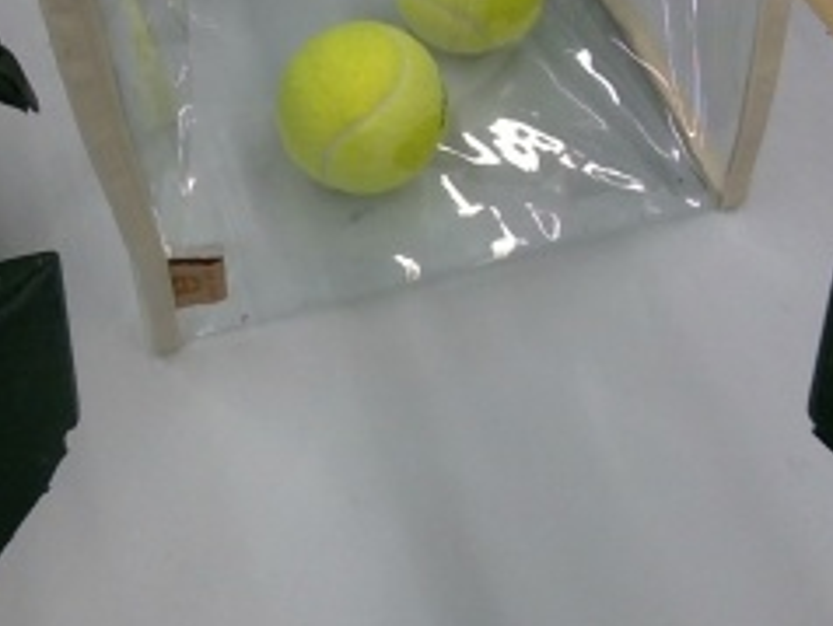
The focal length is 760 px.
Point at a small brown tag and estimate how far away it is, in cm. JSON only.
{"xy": [201, 281], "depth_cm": 24.9}
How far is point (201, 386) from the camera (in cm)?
27.7
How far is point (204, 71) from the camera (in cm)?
34.6
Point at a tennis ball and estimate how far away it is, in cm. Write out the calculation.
Position in the image: (358, 85)
Edge pixels: (360, 22), (360, 194)
Span in pixels = 194 - 22 = 172 px
Physical span ~ 6.5 cm
Depth = focal length * physical span / span in pixels = 760 * 6.5 / 172 = 28.7 cm
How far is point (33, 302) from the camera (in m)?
0.08
